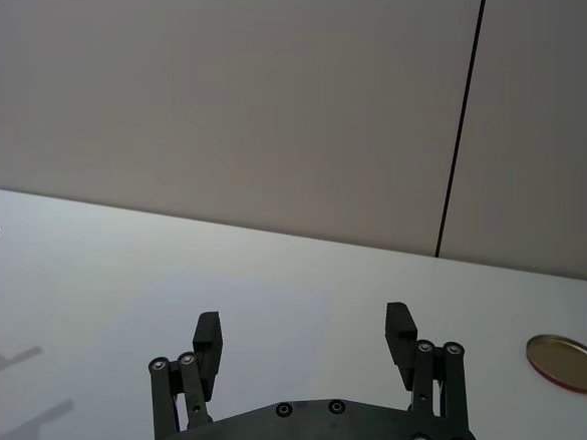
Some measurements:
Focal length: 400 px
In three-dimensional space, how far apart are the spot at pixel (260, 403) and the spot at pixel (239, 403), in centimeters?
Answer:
1.7 cm
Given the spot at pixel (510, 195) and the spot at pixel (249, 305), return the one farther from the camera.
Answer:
the spot at pixel (510, 195)
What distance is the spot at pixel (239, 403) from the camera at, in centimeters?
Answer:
32.3 cm
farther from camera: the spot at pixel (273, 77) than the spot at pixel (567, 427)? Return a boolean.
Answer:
true
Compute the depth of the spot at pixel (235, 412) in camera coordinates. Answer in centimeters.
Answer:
31.5 cm
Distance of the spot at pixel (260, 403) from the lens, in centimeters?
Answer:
32.4 cm
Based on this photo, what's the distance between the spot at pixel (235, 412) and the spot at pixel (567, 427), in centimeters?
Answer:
26.6 cm
